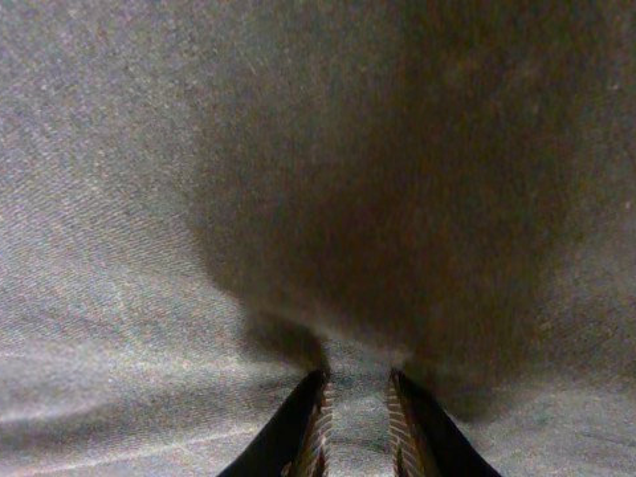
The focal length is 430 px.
(1) Check whether the garment at 119,104 sits less than 20 centimeters away from the jaw tips.
Solution: Yes.
